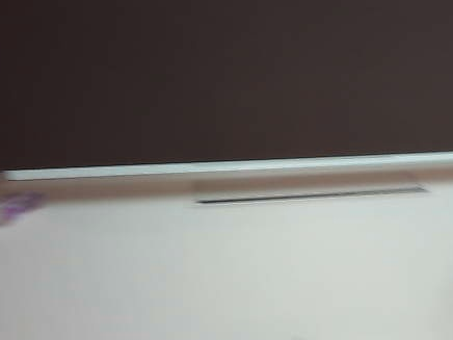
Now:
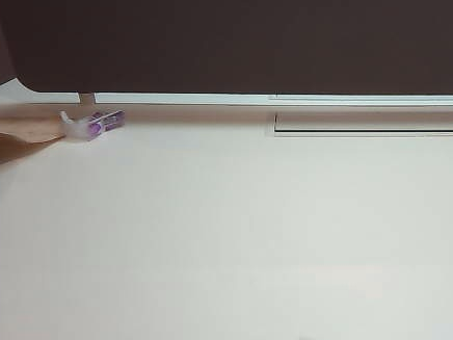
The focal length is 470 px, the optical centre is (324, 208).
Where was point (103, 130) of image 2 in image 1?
[21, 212]
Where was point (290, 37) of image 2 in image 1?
[210, 112]
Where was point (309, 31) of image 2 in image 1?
[227, 106]
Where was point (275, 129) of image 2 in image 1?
[201, 200]
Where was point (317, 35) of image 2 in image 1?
[236, 109]
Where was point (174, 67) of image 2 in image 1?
[94, 143]
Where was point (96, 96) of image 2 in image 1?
[12, 173]
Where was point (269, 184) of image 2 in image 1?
[193, 263]
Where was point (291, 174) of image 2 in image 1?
[215, 249]
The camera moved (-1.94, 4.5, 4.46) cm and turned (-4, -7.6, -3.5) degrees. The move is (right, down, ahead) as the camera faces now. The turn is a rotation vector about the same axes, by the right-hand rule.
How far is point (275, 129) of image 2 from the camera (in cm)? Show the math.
Match in image 1: (201, 200)
Lens distortion: small
Corrected for the turn = (201, 200) rotated by (4, 7.6, 3.5) degrees = (267, 162)
Parallax in y = 162 - 129 = 33 px
Pixels from centre = 162 - 208 = -46 px
Depth = (focal length · move down - pixels from centre · move ahead) / parallax = (470 · 4.5 - (-46) · 4.46) / 33 = (2115 - (-205.16)) / 33 = 2320.16 / 33 = 70.3 cm
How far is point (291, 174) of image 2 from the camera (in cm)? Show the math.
Match in image 1: (215, 249)
Lens distortion: small
Corrected for the turn = (215, 249) rotated by (4, 7.6, 3.5) degrees = (278, 211)
Parallax in y = 211 - 174 = 37 px
Pixels from centre = 211 - 208 = 3 px
Depth = (focal length · move down - pixels from centre · move ahead) / parallax = (470 · 4.5 - 3 · 4.46) / 37 = (2115 - 13.38) / 37 = 2101.62 / 37 = 56.8 cm
